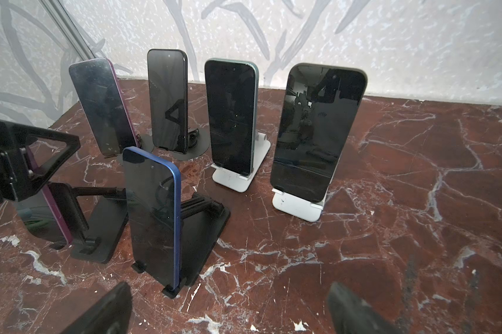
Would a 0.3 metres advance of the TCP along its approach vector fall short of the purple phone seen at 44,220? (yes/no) No.
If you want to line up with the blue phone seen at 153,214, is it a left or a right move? Left.
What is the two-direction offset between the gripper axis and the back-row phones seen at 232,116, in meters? Right 0.00 metres; up 0.04 metres.
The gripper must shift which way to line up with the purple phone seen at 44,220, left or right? Left.
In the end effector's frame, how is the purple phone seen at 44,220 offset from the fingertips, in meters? Left 0.22 metres; down 0.06 metres; forward 0.12 metres.
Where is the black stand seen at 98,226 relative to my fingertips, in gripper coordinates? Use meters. Left 0.22 metres; down 0.13 metres; forward 0.20 metres.
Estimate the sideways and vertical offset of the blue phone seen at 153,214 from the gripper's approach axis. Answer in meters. Left 0.08 metres; down 0.03 metres.
